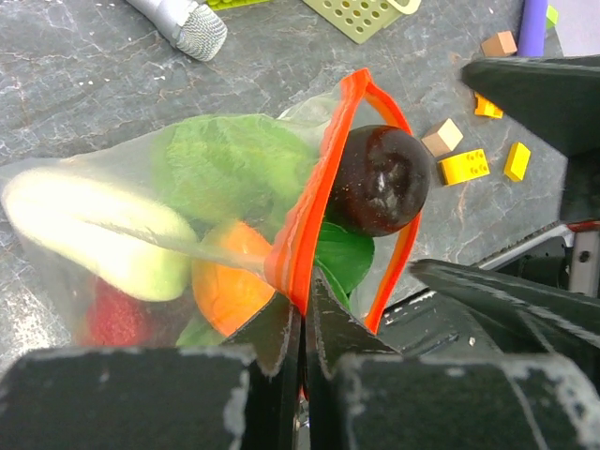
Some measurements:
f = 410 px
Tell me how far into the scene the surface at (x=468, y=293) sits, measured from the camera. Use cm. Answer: About 14 cm.
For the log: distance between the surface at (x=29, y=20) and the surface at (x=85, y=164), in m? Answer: About 0.13 m.
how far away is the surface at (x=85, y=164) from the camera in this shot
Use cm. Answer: About 32 cm.
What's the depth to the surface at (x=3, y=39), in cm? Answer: About 33 cm.
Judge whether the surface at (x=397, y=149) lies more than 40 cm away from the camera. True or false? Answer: False.
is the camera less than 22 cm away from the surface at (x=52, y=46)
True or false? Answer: False.
